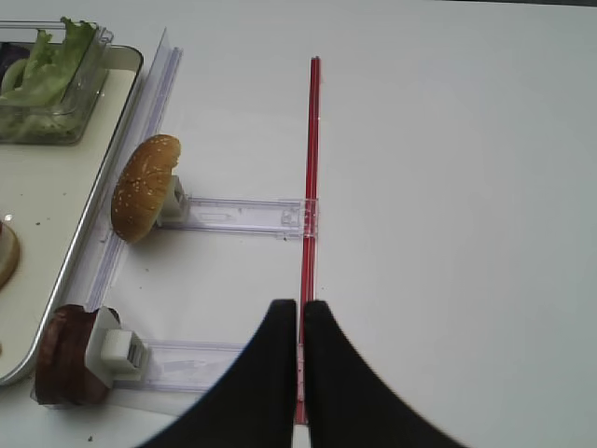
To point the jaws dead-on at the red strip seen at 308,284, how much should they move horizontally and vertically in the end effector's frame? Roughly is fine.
Right: 1 centimetre, down: 12 centimetres.

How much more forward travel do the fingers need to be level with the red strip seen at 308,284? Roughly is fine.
Approximately 22 centimetres.

